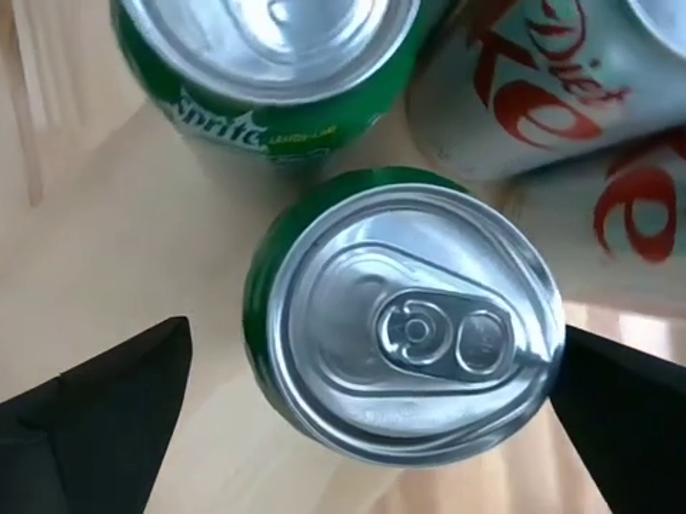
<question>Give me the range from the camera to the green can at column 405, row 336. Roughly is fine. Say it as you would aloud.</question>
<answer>Eighty-seven millimetres.</answer>
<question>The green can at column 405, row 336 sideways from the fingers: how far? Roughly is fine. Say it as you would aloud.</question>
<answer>Right by three millimetres.</answer>
